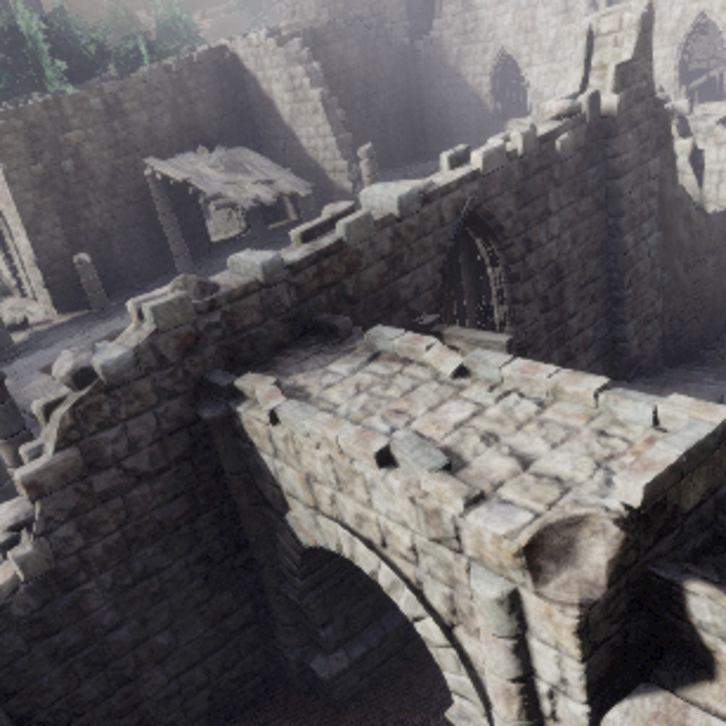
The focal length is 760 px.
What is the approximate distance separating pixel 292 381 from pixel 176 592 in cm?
325

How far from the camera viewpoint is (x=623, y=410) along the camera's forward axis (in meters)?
6.78

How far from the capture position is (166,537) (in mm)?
9416

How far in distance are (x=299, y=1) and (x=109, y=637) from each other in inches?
1518

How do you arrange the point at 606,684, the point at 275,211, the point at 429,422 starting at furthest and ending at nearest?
the point at 275,211
the point at 429,422
the point at 606,684

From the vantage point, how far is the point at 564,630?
5.68m

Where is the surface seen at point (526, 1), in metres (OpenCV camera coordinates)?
(6.31, -13.94, 31.77)

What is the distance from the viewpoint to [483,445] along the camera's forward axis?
22.7ft

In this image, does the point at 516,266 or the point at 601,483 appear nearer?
the point at 601,483

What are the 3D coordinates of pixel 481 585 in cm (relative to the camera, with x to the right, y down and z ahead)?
(95, 182, 600)

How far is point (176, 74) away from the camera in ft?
97.1

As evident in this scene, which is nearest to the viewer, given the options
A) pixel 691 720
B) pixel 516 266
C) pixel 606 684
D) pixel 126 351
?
pixel 691 720

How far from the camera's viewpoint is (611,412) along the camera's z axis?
688cm

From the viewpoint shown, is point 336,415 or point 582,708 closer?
point 582,708

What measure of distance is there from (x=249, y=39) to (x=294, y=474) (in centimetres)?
2537

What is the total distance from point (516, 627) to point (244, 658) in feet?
19.2

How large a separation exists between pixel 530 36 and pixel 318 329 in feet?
85.8

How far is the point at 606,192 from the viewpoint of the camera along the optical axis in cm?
1469

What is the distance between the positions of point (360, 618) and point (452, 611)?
156 inches

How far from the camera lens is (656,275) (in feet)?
52.4

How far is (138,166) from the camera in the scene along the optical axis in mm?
28968

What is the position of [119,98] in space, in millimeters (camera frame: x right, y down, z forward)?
(-8876, -9422, 28256)

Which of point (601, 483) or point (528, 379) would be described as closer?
point (601, 483)
